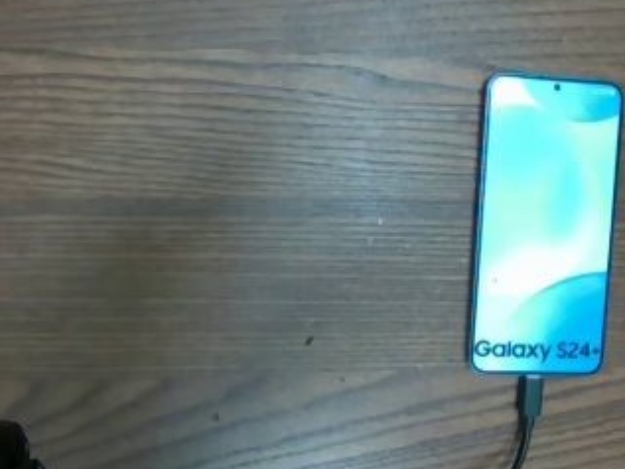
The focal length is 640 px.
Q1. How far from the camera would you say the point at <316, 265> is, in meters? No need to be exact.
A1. That's 0.33 m.

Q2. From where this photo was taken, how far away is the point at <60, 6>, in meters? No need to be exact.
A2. Roughly 0.31 m from the viewpoint.

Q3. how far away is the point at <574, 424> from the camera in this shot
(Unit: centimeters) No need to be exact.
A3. Depth: 35 cm.

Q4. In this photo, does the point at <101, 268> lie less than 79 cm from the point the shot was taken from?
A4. Yes.

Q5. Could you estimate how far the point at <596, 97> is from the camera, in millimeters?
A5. It's about 328 mm away.

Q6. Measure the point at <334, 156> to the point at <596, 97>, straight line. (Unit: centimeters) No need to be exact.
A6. Around 14 cm, point to point.

